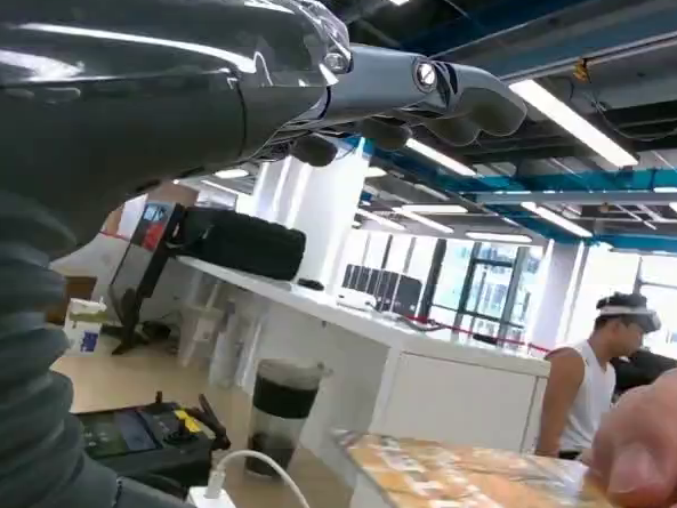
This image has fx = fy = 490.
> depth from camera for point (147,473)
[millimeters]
518 millimeters.
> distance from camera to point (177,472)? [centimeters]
53.4 centimeters.
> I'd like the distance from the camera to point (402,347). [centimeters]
39.1 centimeters.
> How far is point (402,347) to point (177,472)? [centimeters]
30.3 centimeters.
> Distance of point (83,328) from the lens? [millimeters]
1053 millimeters.
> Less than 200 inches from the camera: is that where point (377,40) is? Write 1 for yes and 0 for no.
1
